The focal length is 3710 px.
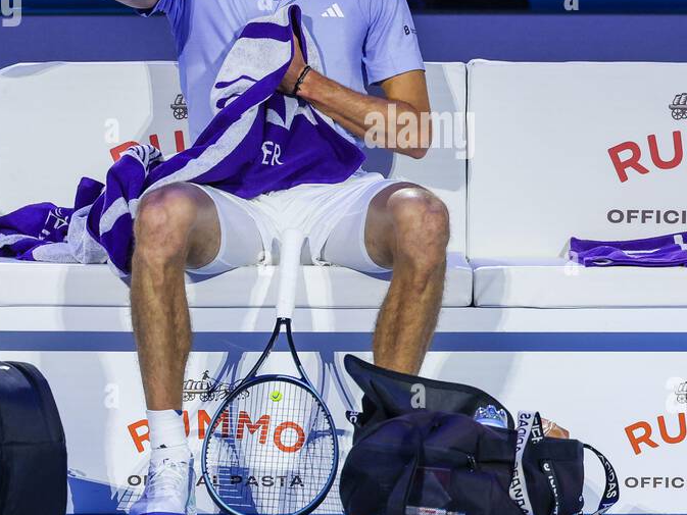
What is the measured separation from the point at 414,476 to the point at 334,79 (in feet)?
5.53

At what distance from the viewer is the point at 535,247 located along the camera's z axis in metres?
9.77

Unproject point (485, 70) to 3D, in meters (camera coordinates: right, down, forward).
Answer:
(0.38, -0.50, 9.85)

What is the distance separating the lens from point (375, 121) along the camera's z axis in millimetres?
8847

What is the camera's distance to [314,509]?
27.0 ft

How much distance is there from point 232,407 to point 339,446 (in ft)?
1.55

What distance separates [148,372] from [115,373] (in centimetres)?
51

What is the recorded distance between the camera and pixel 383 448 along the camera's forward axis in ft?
25.7

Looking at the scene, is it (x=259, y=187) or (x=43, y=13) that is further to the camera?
(x=43, y=13)

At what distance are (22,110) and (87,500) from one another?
1557 millimetres

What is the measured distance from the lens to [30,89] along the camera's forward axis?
9785 mm

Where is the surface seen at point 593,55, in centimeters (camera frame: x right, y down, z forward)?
(74, -60, 1095)

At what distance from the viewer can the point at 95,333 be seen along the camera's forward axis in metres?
8.54

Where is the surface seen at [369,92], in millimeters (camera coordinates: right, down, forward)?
(68, -438, 9822)

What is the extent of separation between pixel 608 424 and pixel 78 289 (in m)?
1.27

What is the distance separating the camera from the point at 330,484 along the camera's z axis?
8116 millimetres

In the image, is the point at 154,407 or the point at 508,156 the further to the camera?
the point at 508,156

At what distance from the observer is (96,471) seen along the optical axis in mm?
8549

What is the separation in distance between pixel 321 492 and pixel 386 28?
161cm

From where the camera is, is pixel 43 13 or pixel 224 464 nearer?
pixel 224 464

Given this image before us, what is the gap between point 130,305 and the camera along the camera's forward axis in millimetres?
8367
